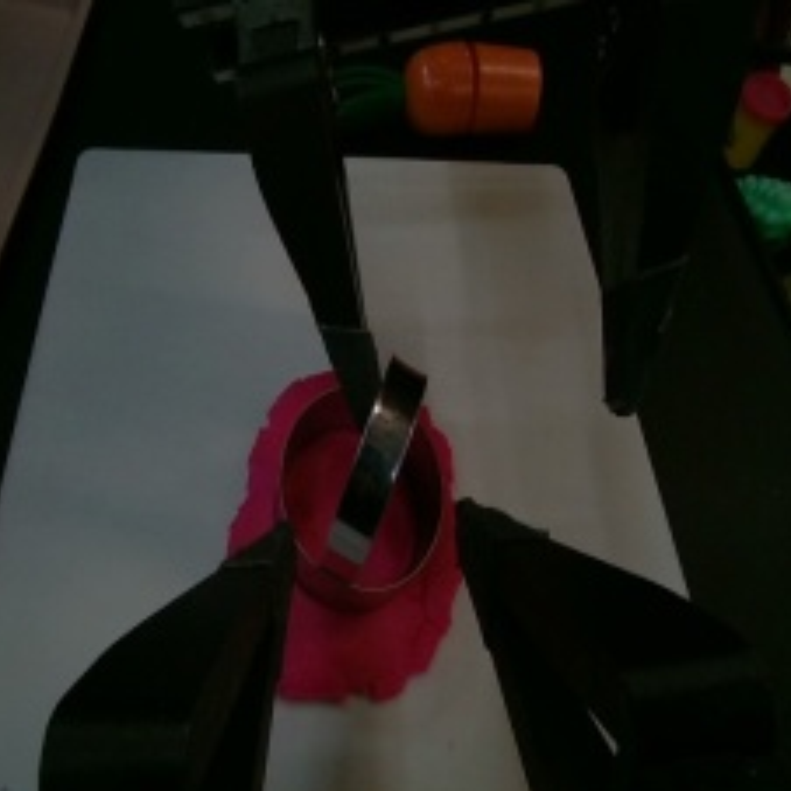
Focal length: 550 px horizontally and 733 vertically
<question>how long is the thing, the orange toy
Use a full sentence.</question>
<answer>Physically, the orange toy is about 7.3 centimetres in length.</answer>
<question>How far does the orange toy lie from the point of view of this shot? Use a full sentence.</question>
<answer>The z-distance from the camera to the orange toy is 29.3 centimetres.</answer>
